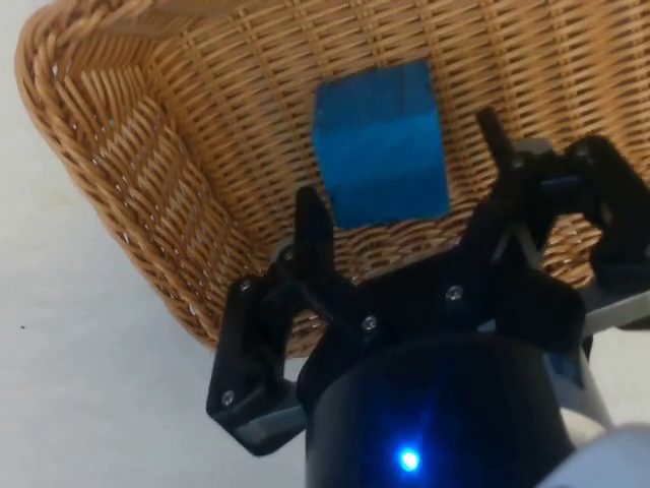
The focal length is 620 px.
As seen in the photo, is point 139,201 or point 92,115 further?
point 139,201

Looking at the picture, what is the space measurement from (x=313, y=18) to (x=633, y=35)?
137 mm

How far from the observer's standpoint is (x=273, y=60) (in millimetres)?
279

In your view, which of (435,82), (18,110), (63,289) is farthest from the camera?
(63,289)

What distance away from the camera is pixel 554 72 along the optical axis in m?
0.28

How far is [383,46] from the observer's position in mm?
274

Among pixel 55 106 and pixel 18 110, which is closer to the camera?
pixel 55 106

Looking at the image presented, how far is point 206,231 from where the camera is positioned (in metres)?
0.31

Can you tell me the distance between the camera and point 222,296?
318 mm

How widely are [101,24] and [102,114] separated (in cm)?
4.8

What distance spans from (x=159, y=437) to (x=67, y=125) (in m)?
0.31

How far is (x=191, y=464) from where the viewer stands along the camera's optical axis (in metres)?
0.51

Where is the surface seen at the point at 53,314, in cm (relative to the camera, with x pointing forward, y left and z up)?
(40.4, 17.8, -3.9)

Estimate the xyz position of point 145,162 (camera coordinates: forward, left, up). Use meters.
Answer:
(0.281, 0.082, 0.042)

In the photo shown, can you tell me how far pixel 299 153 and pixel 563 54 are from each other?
0.13 m

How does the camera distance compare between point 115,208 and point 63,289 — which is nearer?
point 115,208

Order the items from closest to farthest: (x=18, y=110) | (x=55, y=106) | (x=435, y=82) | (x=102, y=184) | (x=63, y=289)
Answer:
(x=55, y=106) < (x=102, y=184) < (x=435, y=82) < (x=18, y=110) < (x=63, y=289)

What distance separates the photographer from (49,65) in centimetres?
22.5

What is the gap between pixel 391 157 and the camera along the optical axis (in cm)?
23.8

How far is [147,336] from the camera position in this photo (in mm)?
412

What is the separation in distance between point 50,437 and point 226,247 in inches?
10.94

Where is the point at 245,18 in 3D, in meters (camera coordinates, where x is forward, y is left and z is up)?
(0.269, 0.035, 0.102)

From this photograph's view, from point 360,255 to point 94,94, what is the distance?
5.83 inches
